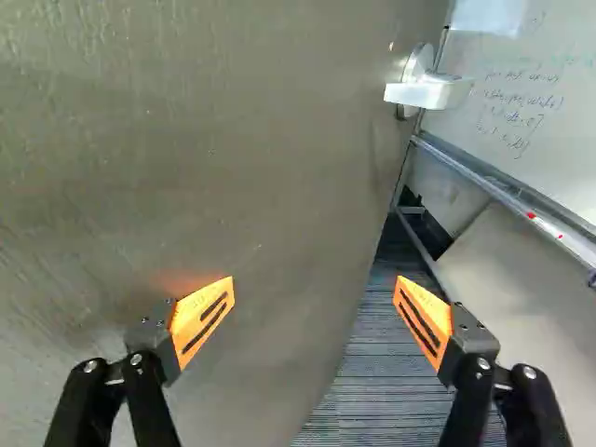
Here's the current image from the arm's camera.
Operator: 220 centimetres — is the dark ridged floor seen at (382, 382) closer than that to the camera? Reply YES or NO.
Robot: YES
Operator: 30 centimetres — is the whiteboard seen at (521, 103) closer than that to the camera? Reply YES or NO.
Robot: NO
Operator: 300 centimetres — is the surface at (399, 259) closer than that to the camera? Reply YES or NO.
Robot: YES
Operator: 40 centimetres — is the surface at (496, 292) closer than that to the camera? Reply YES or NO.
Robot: NO
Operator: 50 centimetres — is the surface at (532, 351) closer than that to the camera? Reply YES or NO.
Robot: NO
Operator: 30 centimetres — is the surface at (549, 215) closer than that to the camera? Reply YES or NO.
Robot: NO
